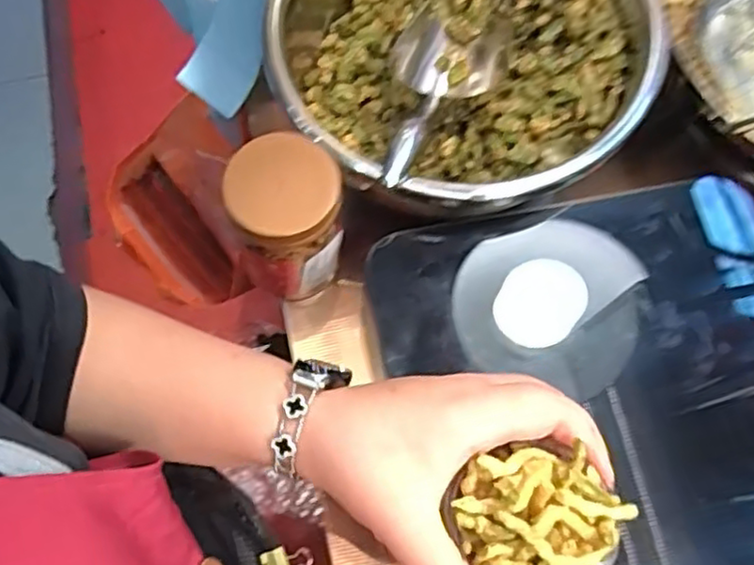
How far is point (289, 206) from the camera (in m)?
0.45
